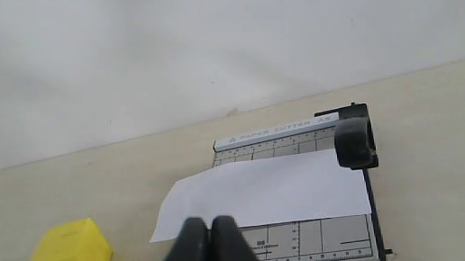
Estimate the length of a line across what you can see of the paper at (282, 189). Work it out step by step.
Real size ≈ 23.2 cm
Edges: (161, 206), (363, 179)
Size in the image = √((363 − 161)² + (206 − 179)²) = 204 px
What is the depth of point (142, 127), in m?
0.792
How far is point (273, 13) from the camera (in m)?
0.628
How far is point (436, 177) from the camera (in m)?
0.449
